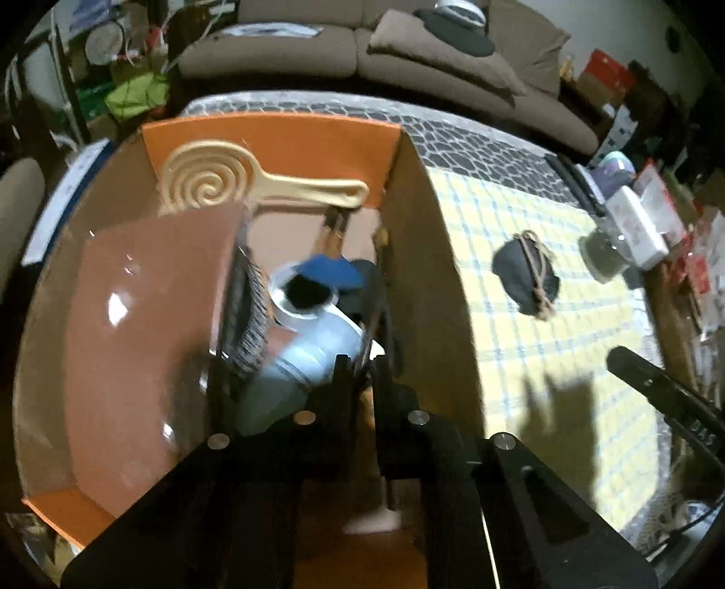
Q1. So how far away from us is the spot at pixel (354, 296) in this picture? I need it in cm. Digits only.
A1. 18.1

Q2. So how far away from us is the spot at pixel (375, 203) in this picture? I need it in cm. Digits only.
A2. 26.0

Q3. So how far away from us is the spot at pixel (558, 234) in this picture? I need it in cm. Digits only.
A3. 33.5

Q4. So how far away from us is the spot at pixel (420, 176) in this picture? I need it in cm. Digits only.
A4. 17.9

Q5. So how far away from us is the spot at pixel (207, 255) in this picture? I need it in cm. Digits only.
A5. 10.8

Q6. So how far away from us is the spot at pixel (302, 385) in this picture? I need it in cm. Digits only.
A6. 13.1

